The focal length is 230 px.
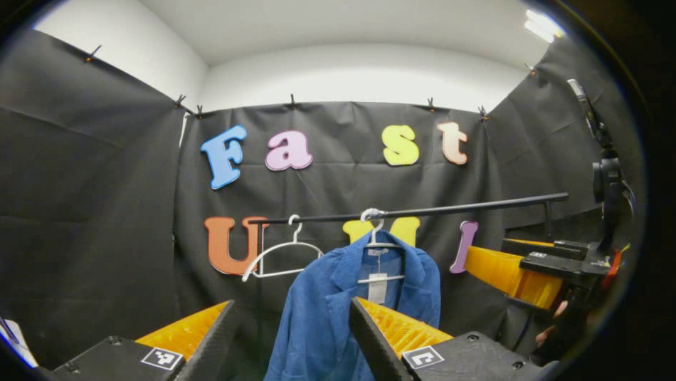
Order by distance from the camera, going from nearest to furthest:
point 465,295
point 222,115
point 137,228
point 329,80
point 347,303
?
point 347,303
point 137,228
point 465,295
point 222,115
point 329,80

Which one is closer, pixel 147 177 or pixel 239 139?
pixel 147 177

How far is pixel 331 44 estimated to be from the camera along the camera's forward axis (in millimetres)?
1802

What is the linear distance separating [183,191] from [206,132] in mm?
369

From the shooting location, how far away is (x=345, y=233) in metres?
0.921

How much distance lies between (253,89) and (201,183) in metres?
1.198

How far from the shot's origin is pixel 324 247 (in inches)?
35.56

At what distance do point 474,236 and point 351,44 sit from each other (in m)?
2.090

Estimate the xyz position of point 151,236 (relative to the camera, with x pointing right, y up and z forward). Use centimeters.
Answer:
(-73.2, -20.3, 66.4)

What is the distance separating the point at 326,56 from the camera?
5.744 feet

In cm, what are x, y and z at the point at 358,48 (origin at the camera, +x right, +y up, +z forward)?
(27.3, 153.3, 178.5)

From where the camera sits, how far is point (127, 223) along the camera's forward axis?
560 millimetres

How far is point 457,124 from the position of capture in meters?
1.092

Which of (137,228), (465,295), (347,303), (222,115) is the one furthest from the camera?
(222,115)

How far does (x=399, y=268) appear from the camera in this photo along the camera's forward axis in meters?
0.496

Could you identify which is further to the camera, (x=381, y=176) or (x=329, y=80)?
(x=329, y=80)

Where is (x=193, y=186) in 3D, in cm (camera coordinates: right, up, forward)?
(-66.2, 3.2, 89.6)

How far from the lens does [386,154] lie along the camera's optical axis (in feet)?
3.356

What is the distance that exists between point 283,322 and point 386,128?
997mm

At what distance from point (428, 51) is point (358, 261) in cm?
250.7

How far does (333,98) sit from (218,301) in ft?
4.281

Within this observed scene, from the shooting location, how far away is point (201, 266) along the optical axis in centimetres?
82.6

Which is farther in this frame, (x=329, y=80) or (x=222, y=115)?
(x=329, y=80)
